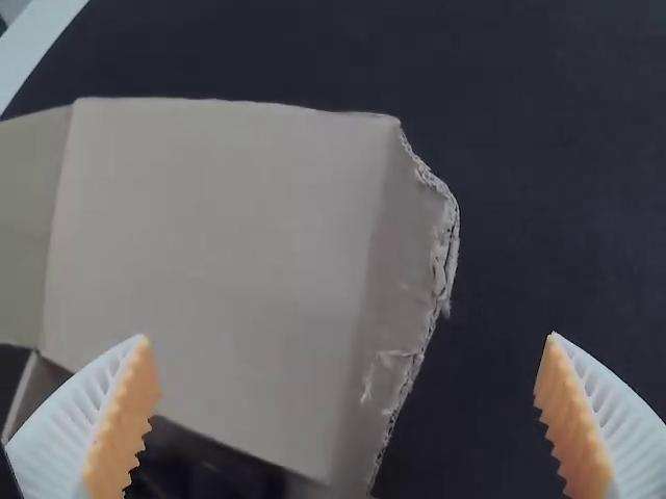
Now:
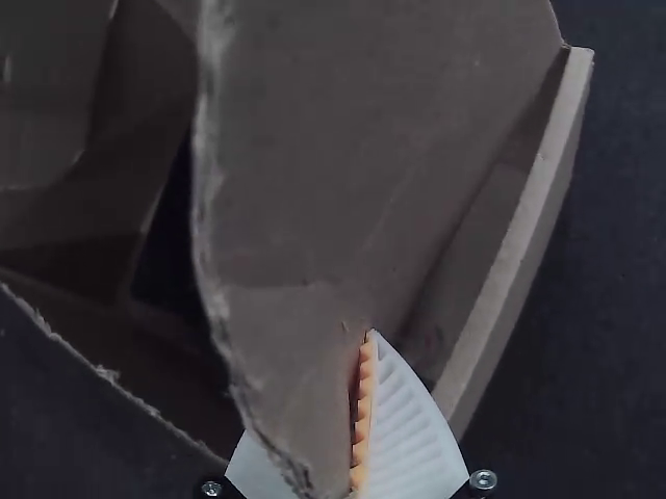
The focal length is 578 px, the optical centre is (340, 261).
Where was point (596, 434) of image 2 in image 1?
out of view
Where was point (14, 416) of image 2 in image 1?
out of view
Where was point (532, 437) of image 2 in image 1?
out of view
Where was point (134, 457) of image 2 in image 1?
out of view
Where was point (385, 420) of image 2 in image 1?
out of view
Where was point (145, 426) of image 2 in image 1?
out of view
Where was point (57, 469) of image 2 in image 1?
out of view
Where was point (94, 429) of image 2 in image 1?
out of view
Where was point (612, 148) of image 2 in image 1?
[429, 472]
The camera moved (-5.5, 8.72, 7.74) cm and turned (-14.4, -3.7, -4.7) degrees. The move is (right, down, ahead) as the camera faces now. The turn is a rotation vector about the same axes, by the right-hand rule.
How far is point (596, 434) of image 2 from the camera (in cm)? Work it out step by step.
Same point in image 1: out of view, so can't triangulate
Depth ≈ 17.8 cm
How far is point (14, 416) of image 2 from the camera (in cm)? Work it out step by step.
Same point in image 1: out of view, so can't triangulate
Depth ≈ 25.5 cm
